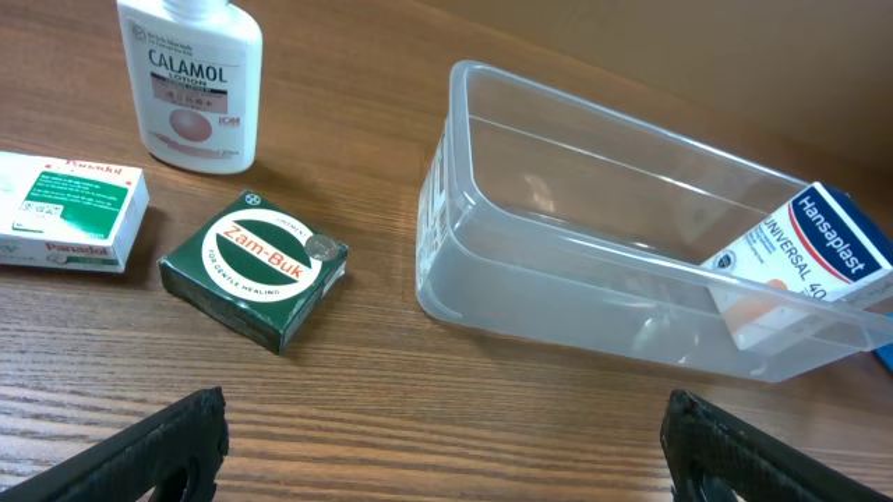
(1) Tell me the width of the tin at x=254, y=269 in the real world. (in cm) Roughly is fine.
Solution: 7 cm
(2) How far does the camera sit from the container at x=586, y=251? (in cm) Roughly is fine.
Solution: 21 cm
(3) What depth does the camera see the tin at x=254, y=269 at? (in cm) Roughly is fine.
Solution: 22 cm
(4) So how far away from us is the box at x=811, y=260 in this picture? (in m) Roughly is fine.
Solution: 0.32 m
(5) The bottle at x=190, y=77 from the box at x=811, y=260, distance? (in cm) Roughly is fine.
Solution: 41 cm
